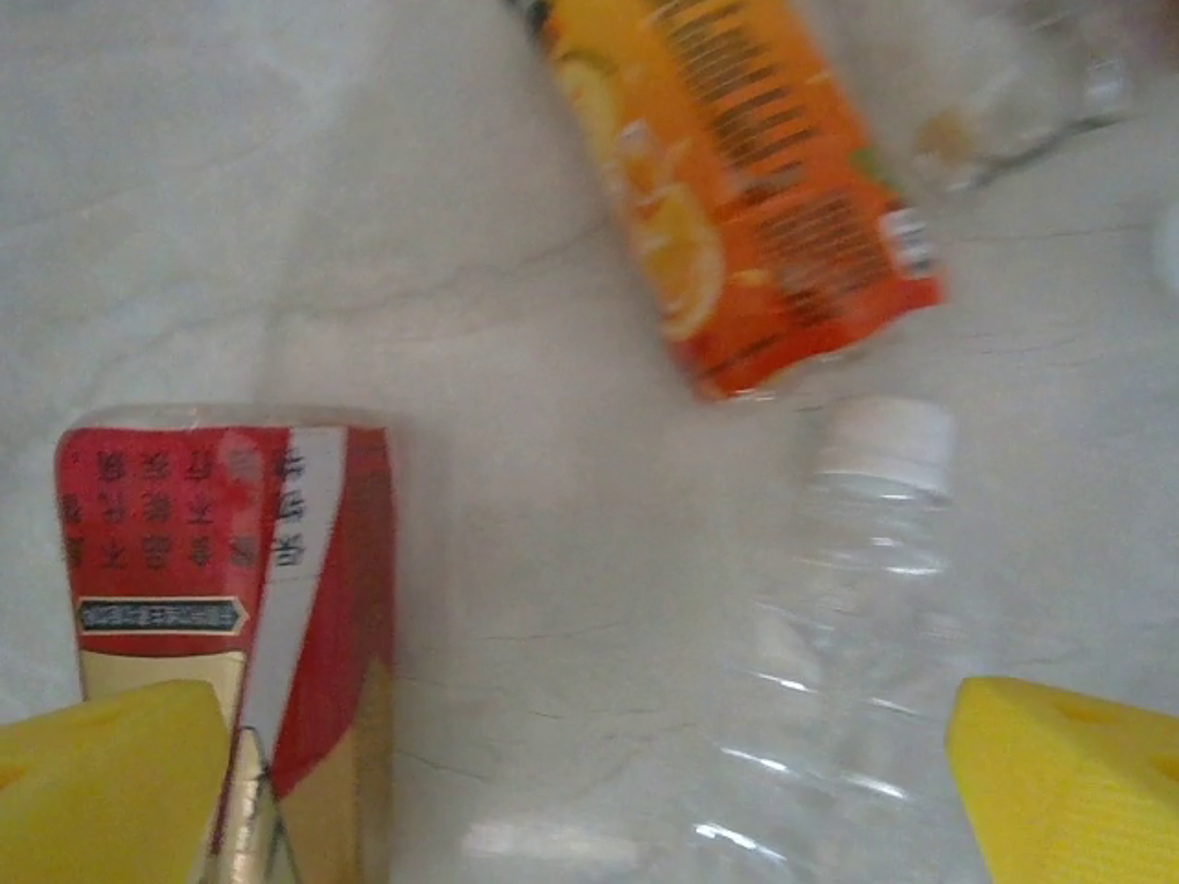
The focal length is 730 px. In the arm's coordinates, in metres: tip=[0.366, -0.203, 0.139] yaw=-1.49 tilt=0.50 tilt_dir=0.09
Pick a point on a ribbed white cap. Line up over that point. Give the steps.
Ribbed white cap: pixel (887, 442)
Going straight down, the gripper lands at: (584, 583)
Offset right in the picture ≈ 0.072 m
Offset up in the picture ≈ 0.037 m
Picture right, in the arm's axes = (cos(yaw), sin(yaw)) = (cos(-1.49), sin(-1.49)) = (0.081, -0.997)
Picture up, in the arm's axes = (-sin(yaw), cos(yaw)) = (0.997, 0.081)
Move = offset right × picture right + offset up × picture up = 0.072 × (0.081, -0.997) + 0.037 × (0.997, 0.081) = (0.043, -0.069) m
Goal = tip + move = (0.366, -0.203) + (0.043, -0.069) = (0.409, -0.272) m
Length of the move = √(0.043² + (-0.069)²) = 0.081 m
Already lined up (within 0.02 m)? 0.081 ≥ 0.02, so no
